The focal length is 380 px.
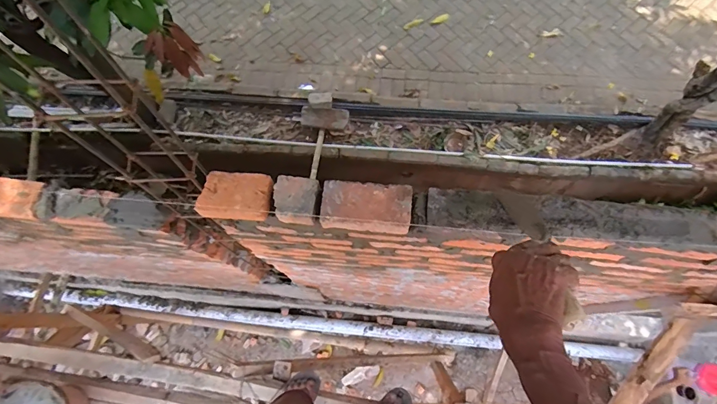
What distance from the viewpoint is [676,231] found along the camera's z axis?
0.602 m

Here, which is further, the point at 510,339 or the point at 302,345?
the point at 302,345

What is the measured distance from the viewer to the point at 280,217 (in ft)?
2.225

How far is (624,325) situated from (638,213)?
214.4 cm

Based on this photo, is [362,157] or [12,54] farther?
[362,157]

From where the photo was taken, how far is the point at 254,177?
27.55 inches

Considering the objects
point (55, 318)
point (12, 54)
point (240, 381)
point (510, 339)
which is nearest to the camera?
point (510, 339)

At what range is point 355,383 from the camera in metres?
2.473

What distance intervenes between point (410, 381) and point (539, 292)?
7.750 ft

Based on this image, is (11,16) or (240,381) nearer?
(240,381)

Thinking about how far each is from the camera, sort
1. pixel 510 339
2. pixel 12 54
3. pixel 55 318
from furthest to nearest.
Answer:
pixel 12 54, pixel 55 318, pixel 510 339

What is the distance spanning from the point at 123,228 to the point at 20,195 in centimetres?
23.4

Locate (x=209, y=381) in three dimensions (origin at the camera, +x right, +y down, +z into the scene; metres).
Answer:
(-0.475, 0.571, 1.213)

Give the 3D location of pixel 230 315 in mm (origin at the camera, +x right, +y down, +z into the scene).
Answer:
(-851, 755, 2534)

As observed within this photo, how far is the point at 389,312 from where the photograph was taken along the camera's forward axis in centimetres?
245.1

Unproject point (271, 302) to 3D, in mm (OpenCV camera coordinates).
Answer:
(-560, 650, 2451)

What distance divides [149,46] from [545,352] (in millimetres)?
1927

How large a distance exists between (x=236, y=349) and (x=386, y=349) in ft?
3.937

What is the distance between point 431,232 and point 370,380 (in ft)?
7.003

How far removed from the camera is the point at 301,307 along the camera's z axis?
8.208ft

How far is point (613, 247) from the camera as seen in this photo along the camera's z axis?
665mm

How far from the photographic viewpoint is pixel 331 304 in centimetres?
249.3

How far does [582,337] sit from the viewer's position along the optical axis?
2.382 metres
